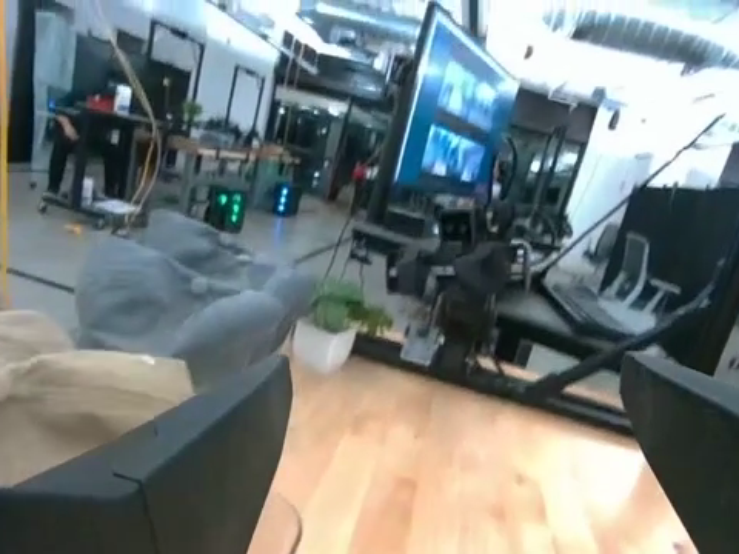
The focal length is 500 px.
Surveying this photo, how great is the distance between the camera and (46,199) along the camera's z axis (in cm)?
473.5

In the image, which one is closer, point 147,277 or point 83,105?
point 147,277

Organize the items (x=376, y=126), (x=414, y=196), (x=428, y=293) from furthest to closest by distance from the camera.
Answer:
(x=376, y=126)
(x=414, y=196)
(x=428, y=293)

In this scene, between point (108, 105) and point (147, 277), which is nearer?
point (147, 277)

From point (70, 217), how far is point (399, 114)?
424.4cm

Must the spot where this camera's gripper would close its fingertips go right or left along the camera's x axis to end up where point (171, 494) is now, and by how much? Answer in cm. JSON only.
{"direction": "left", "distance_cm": 4.3}

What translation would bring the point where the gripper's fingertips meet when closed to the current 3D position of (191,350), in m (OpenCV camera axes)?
(-0.161, 0.039, 0.305)

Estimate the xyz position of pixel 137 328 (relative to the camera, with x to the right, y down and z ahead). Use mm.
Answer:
(-197, 44, 440)

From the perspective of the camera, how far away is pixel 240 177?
5.710 m

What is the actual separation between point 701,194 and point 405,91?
14.545ft

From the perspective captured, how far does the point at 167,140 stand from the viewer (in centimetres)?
480.3

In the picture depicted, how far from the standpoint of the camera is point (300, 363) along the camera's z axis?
722 mm

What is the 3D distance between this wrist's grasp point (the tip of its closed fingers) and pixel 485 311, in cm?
65.8

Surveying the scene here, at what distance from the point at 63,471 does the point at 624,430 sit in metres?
0.839

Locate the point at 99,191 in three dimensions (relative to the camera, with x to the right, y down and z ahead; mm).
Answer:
(-2528, -802, 4858)

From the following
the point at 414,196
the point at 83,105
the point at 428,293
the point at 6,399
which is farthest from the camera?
the point at 83,105

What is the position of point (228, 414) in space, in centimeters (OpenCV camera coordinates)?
(-2.2, 2.2, 8.0)

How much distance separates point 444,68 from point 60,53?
522.5 centimetres

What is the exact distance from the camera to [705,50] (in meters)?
4.017

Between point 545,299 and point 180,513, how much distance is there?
4.338 feet

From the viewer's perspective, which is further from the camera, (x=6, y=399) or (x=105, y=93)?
(x=105, y=93)

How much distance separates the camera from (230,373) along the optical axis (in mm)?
441

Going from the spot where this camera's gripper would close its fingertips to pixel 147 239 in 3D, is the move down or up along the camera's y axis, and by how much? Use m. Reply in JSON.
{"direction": "up", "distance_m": 0.058}

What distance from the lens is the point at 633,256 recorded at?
4.728m

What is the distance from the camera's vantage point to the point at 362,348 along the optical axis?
32.01 inches

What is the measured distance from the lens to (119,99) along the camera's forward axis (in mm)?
4361

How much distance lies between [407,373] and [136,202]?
4.699 meters
